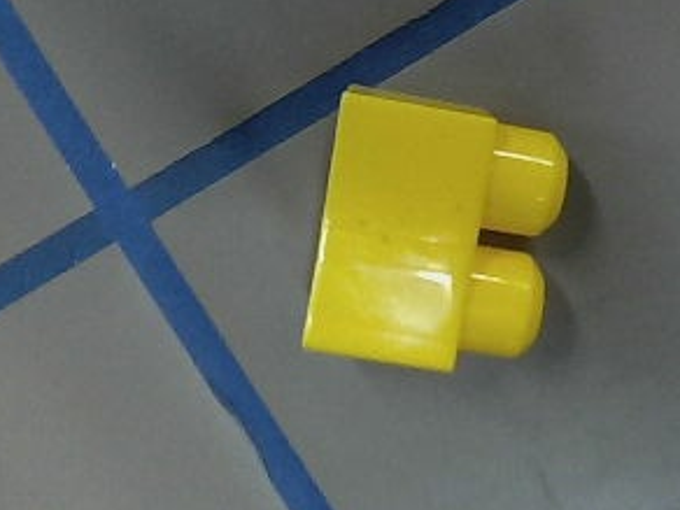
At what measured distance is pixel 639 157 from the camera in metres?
0.279

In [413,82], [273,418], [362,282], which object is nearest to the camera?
[362,282]

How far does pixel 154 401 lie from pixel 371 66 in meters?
0.108

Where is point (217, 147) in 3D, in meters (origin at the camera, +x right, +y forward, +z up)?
(-0.032, 0.289, 0.028)

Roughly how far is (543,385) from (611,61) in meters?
0.090

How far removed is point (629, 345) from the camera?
0.951 feet

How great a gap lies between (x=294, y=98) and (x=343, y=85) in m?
0.013

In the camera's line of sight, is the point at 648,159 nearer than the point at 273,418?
Yes

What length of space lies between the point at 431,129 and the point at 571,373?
0.281 ft

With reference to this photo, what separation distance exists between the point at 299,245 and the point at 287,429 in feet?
0.169

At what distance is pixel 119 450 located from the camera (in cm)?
30.9

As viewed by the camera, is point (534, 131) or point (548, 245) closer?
point (534, 131)

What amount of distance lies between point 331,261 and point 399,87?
2.08 inches

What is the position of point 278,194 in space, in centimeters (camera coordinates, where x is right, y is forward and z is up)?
(-1.6, 29.0, 1.6)

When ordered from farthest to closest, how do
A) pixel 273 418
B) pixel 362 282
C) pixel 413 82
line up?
1. pixel 273 418
2. pixel 413 82
3. pixel 362 282

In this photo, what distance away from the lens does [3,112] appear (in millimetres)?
293

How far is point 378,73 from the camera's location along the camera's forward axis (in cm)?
28.0

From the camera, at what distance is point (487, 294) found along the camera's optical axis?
263 millimetres

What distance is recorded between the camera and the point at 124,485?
311mm

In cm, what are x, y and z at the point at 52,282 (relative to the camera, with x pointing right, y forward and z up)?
(-7.6, 30.1, -0.7)

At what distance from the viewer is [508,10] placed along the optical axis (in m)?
0.274

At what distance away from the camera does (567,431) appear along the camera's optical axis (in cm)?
29.7
